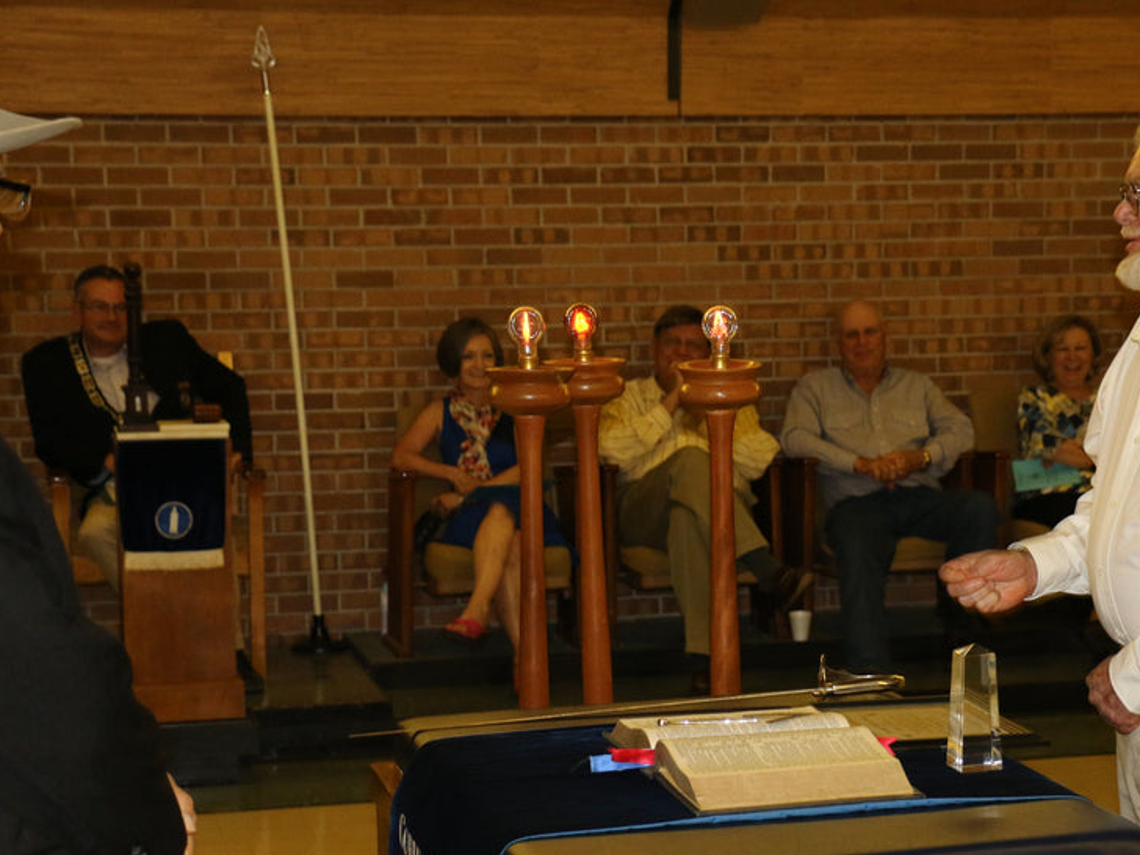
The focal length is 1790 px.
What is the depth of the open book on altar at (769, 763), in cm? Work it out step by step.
Endpoints: (663, 779), (898, 760)
Real size ≈ 30.0 cm
Size in the image = √((898 - 663)² + (779 - 760)²) = 236 px
Depth = focal length · real size / size in the image = 1790 · 30.0 / 236 = 227.5 cm
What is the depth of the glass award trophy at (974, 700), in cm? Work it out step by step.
Endpoints: (974, 644), (974, 772)
Real size ≈ 18.0 cm
Size in the image = 772 - 644 = 128 px
Depth = focal length · real size / size in the image = 1790 · 18.0 / 128 = 251.7 cm
